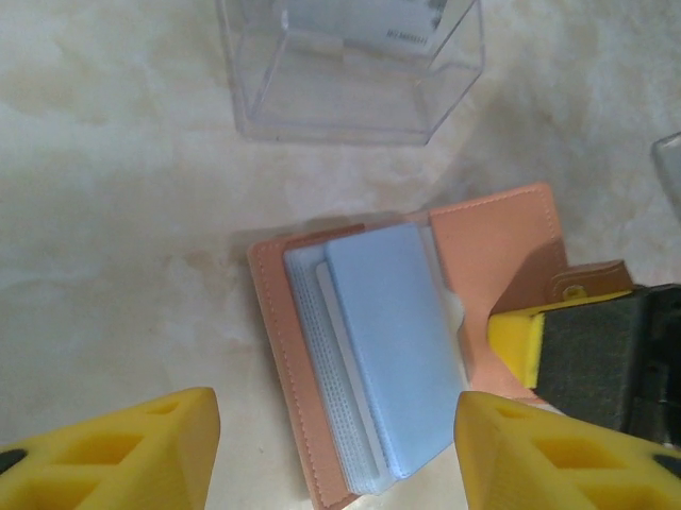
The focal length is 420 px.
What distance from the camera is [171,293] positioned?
14.7 centimetres

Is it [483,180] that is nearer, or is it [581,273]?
[581,273]

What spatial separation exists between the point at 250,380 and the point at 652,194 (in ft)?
1.29

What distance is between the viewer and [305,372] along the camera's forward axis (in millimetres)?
160

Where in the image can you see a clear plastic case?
[355, 69]

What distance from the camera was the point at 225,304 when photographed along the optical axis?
15.6cm

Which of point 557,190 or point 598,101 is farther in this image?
point 598,101

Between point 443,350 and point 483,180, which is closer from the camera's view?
point 443,350

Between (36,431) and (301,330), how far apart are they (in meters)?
0.09

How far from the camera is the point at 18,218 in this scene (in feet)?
0.42

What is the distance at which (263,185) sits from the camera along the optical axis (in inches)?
6.81

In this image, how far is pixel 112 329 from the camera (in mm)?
136

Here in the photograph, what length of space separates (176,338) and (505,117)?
0.792 feet

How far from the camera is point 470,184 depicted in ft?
0.79

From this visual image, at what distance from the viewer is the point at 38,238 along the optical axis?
0.425 feet

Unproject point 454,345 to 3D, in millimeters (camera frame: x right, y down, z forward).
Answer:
(58, 42, 201)

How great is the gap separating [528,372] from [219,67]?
0.18 metres

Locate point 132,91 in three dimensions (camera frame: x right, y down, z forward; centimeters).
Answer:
(-7.4, -6.1, 15.2)
